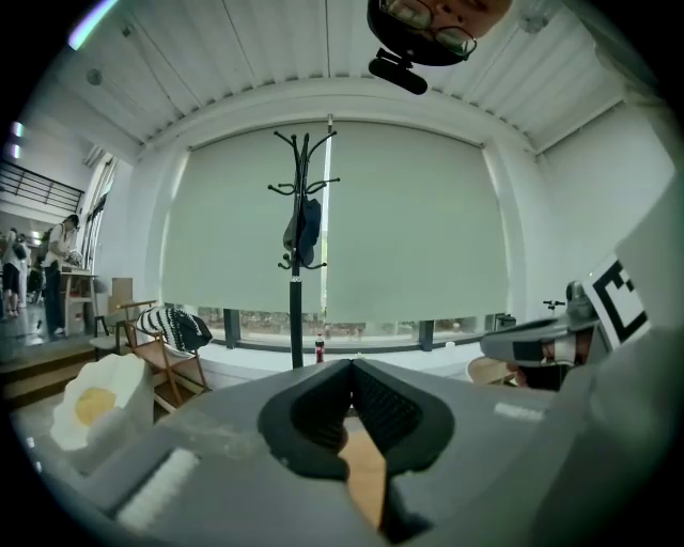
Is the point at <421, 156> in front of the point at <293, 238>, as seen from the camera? no
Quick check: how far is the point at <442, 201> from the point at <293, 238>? 1273mm
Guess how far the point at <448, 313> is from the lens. 1166mm
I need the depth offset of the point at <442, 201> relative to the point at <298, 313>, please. 559mm
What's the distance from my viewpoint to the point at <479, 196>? 1203mm
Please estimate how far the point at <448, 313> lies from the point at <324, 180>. 1458mm
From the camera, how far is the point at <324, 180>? 1160mm
